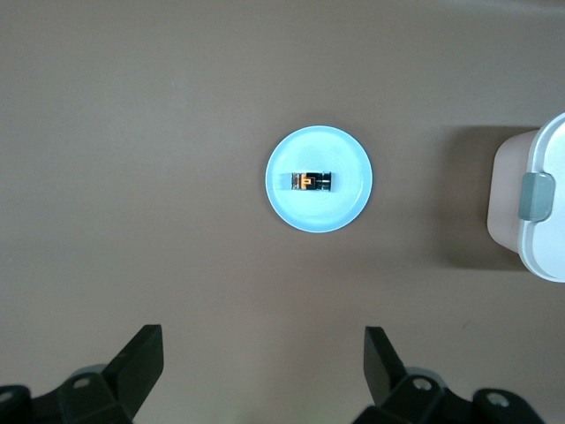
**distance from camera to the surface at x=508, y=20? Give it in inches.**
22.4 in.

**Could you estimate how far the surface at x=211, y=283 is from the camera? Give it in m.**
0.651 m.

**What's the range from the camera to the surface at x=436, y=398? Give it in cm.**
9.8 cm.

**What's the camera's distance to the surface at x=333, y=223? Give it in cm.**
61.8 cm.

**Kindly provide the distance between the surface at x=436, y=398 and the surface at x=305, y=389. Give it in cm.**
64.9 cm.

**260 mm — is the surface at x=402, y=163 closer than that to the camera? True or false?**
False.

